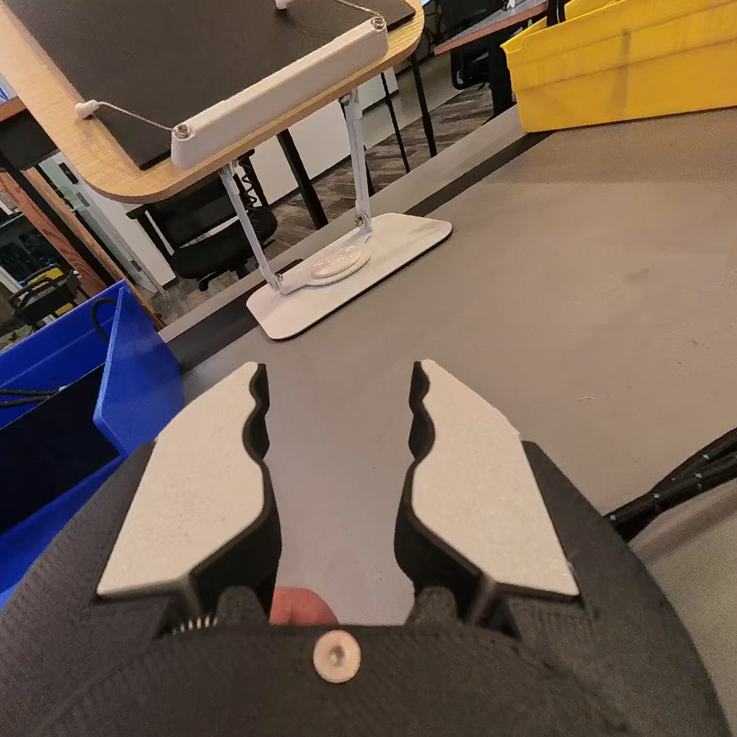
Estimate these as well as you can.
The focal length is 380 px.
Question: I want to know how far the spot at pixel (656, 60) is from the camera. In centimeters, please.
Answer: 40.3

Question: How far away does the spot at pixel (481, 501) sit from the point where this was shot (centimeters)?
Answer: 7.5

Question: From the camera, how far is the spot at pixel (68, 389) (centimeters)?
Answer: 26.8

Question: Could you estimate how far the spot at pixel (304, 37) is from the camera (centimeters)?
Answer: 35.1

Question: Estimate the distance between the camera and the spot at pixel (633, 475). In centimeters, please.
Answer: 17.1

